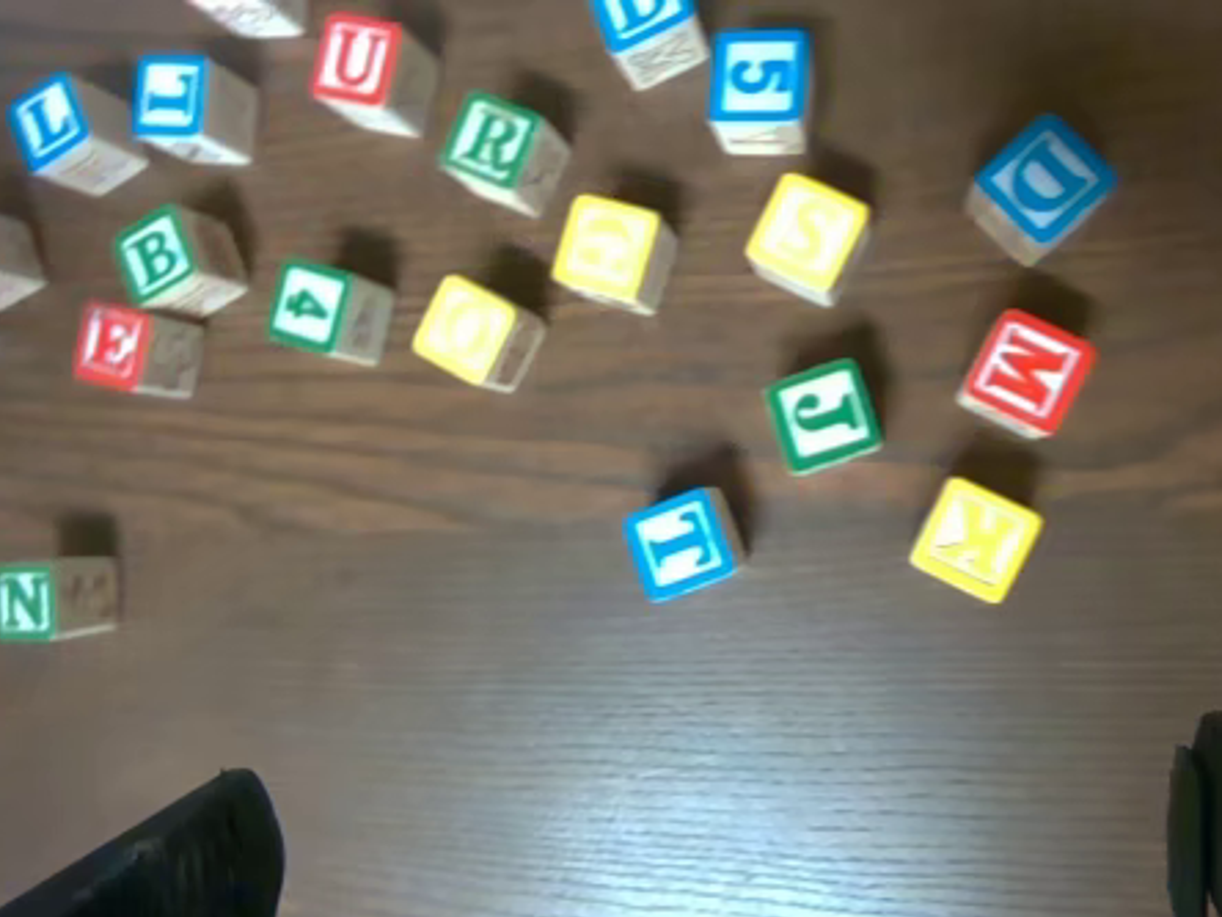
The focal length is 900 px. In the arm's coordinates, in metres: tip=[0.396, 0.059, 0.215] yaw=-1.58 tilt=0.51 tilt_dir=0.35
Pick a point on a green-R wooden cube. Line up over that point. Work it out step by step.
Green-R wooden cube: at (824, 411)
Where the gripper would land: (829, 620)
Offset right in the picture ≈ 0.001 m
Offset up in the picture ≈ 0.069 m
Picture right, in the arm's axes = (cos(yaw), sin(yaw)) = (cos(-1.58), sin(-1.58)) = (-0.009, -1.000)
Picture up, in the arm's axes = (-sin(yaw), cos(yaw)) = (1.000, -0.009)
Move = offset right × picture right + offset up × picture up = 0.001 × (-0.009, -1.000) + 0.069 × (1.000, -0.009) = (0.069, -0.002) m
Goal = tip + move = (0.396, 0.059) + (0.069, -0.002) = (0.465, 0.057) m
Distance to move = √(0.069² + (-0.002)²) = 0.069 m
Already lined up (within 0.02 m)? 0.069 ≥ 0.02, so no
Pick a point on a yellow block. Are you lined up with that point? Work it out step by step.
Yellow block: at (810, 229)
Where the gripper would land: (829, 620)
Offset right in the picture ≈ -0.003 m
Offset up in the picture ≈ 0.127 m
Picture right, in the arm's axes = (cos(yaw), sin(yaw)) = (cos(-1.58), sin(-1.58)) = (-0.009, -1.000)
Picture up, in the arm's axes = (-sin(yaw), cos(yaw)) = (1.000, -0.009)
Move = offset right × picture right + offset up × picture up = -0.003 × (-0.009, -1.000) + 0.127 × (1.000, -0.009) = (0.127, 0.002) m
Goal = tip + move = (0.396, 0.059) + (0.127, 0.002) = (0.523, 0.061) m
Distance to move = √(0.127² + 0.002²) = 0.127 m
Lined up (within 0.02 m)? 0.127 ≥ 0.02, so no
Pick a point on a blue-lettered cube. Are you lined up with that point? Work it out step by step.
Blue-lettered cube: at (683, 535)
Where the gripper would land: (829, 620)
Offset right in the picture ≈ -0.044 m
Offset up in the picture ≈ 0.030 m
Picture right, in the arm's axes = (cos(yaw), sin(yaw)) = (cos(-1.58), sin(-1.58)) = (-0.009, -1.000)
Picture up, in the arm's axes = (-sin(yaw), cos(yaw)) = (1.000, -0.009)
Move = offset right × picture right + offset up × picture up = -0.044 × (-0.009, -1.000) + 0.030 × (1.000, -0.009) = (0.030, 0.044) m
Goal = tip + move = (0.396, 0.059) + (0.030, 0.044) = (0.426, 0.103) m
Distance to move = √(0.030² + 0.044²) = 0.053 m
Lined up (within 0.02 m)? 0.053 ≥ 0.02, so no
